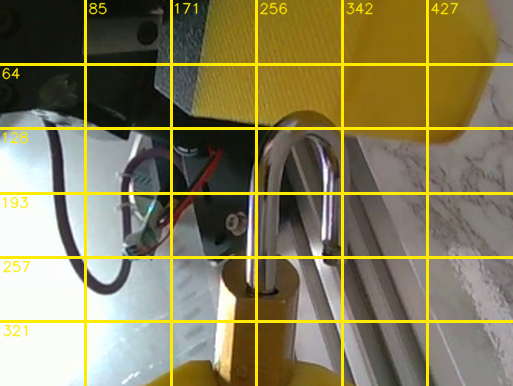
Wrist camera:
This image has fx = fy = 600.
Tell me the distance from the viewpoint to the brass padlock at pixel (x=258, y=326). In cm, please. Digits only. 7.7
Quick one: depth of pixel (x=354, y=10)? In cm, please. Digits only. 8.7
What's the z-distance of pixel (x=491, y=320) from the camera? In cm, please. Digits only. 24.3
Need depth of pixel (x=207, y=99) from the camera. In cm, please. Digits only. 12.2
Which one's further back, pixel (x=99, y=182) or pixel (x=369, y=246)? pixel (x=99, y=182)
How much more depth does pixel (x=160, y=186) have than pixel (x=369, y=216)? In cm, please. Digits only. 13.9
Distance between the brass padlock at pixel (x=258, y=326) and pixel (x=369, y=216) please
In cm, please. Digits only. 22.8
